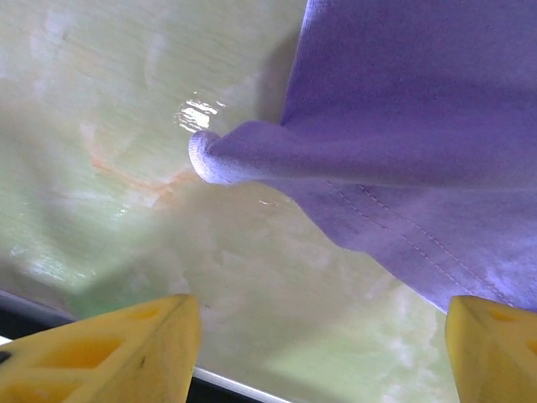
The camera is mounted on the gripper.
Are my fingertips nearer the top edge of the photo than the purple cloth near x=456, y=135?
no
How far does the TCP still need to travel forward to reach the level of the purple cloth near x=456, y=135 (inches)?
1.4 in
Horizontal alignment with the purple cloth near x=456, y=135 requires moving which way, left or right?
right
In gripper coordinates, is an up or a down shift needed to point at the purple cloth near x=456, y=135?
up
